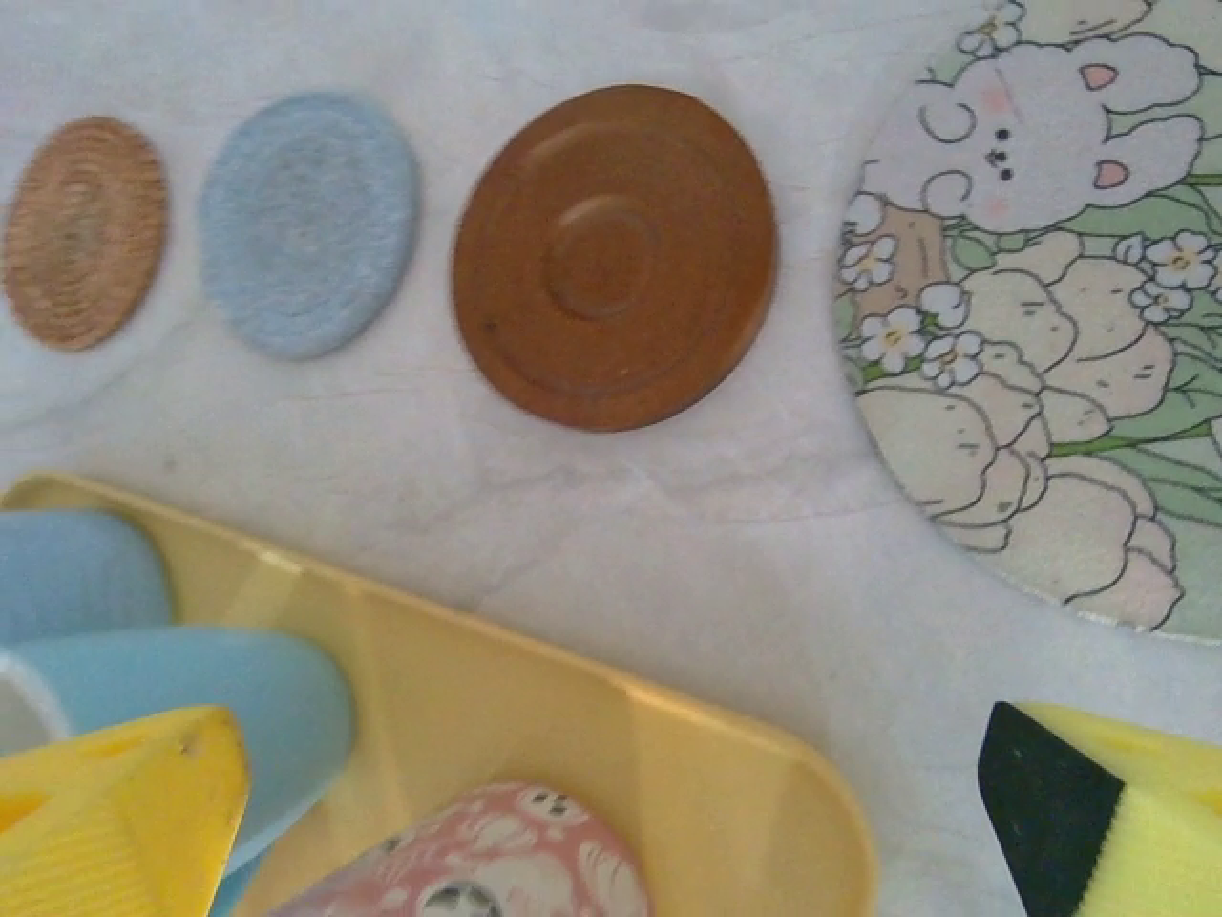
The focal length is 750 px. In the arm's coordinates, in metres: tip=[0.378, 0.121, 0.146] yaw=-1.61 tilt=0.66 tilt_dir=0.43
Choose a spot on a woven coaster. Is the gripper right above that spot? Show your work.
Woven coaster: pixel (86, 218)
Spot straight below the gripper: (768, 632)
Error right in the image ≈ -0.297 m
Error up in the image ≈ 0.177 m
Image right, in the arm's axes = (cos(yaw), sin(yaw)) = (cos(-1.61), sin(-1.61)) = (-0.039, -0.999)
Image up, in the arm's axes = (-sin(yaw), cos(yaw)) = (0.999, -0.039)
Move = error right × image right + error up × image up = -0.297 × (-0.039, -0.999) + 0.177 × (0.999, -0.039) = (0.188, 0.290) m
New position = tip + move = (0.378, 0.121) + (0.188, 0.290) = (0.566, 0.411) m
Length of the move = √(0.188² + 0.290²) = 0.346 m
Lined up (within 0.02 m)? 0.346 ≥ 0.02, so no
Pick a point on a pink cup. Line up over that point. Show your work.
Pink cup: pixel (516, 849)
Spot straight below the gripper: (768, 632)
Error right in the image ≈ -0.060 m
Error up in the image ≈ -0.051 m
Image right, in the arm's axes = (cos(yaw), sin(yaw)) = (cos(-1.61), sin(-1.61)) = (-0.039, -0.999)
Image up, in the arm's axes = (-sin(yaw), cos(yaw)) = (0.999, -0.039)
Move = error right × image right + error up × image up = -0.060 × (-0.039, -0.999) + (-0.051) × (0.999, -0.039) = (-0.049, 0.062) m
New position = tip + move = (0.378, 0.121) + (-0.049, 0.062) = (0.329, 0.183) m
Length of the move = √((-0.049)² + 0.062²) = 0.079 m
Lined up before moving (within 0.02 m)? 0.079 ≥ 0.02, so no
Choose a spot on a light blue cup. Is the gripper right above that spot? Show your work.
Light blue cup: pixel (83, 572)
Spot straight below the gripper: (768, 632)
Error right in the image ≈ -0.244 m
Error up in the image ≈ 0.019 m
Image right, in the arm's axes = (cos(yaw), sin(yaw)) = (cos(-1.61), sin(-1.61)) = (-0.039, -0.999)
Image up, in the arm's axes = (-sin(yaw), cos(yaw)) = (0.999, -0.039)
Move = error right × image right + error up × image up = -0.244 × (-0.039, -0.999) + 0.019 × (0.999, -0.039) = (0.028, 0.243) m
New position = tip + move = (0.378, 0.121) + (0.028, 0.243) = (0.406, 0.364) m
Length of the move = √(0.028² + 0.243²) = 0.245 m
Lined up (within 0.02 m)? 0.245 ≥ 0.02, so no
